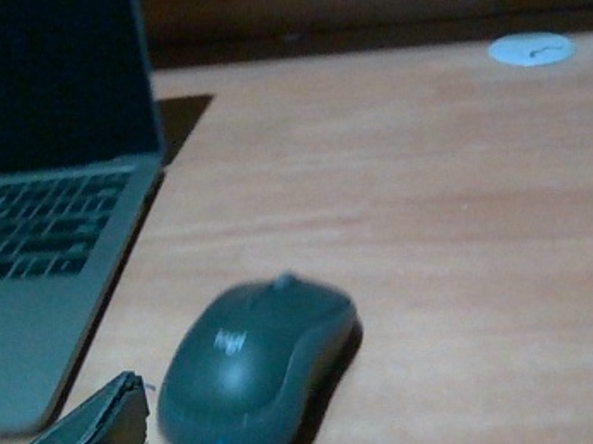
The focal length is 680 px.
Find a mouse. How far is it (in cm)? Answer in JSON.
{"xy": [257, 373], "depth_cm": 23.3}
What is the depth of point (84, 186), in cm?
41.7
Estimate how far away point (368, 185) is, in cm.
40.4
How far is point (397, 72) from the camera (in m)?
0.548
